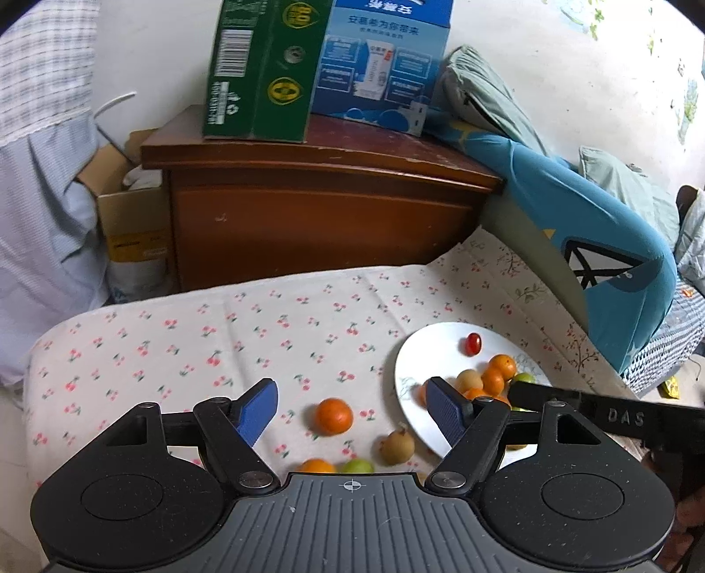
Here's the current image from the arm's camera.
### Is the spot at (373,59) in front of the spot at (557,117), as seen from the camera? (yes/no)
Yes

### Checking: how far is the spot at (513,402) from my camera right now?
Approx. 203mm

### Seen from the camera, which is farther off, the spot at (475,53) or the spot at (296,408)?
The spot at (475,53)

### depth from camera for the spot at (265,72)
Approx. 266mm

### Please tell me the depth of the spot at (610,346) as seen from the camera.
Approx. 301mm

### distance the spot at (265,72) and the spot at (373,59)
Approx. 324mm

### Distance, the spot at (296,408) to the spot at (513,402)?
Approx. 181mm

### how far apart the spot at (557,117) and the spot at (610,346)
Approx. 907mm

